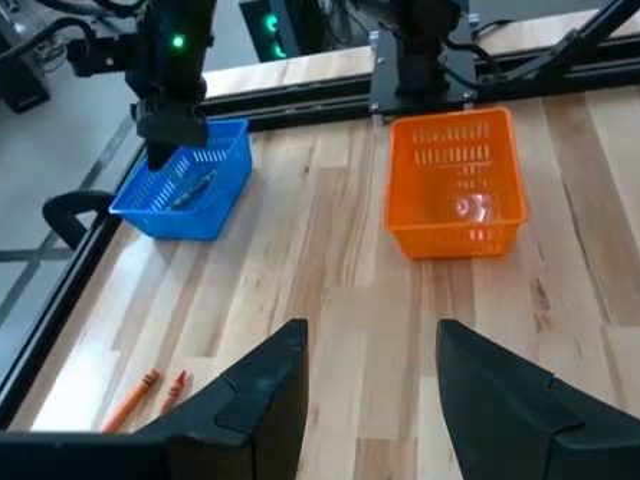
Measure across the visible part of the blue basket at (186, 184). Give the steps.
True span ≈ 15.9 cm
Edge pixels: (154, 236), (227, 121)
Span in the image = √((227 − 154)² + (236 − 121)²) = 136 px
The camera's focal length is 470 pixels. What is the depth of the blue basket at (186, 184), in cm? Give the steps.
Distance = focal length × true span ÷ span in the image = 470 × 15.9 ÷ 136 = 54.9 cm
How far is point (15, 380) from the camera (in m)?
0.427
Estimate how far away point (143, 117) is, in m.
0.360
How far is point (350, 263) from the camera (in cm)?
44.4
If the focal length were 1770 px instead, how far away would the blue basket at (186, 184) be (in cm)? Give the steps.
Distance = focal length × true span ÷ span in the image = 1770 × 15.9 ÷ 136 = 206.9 cm
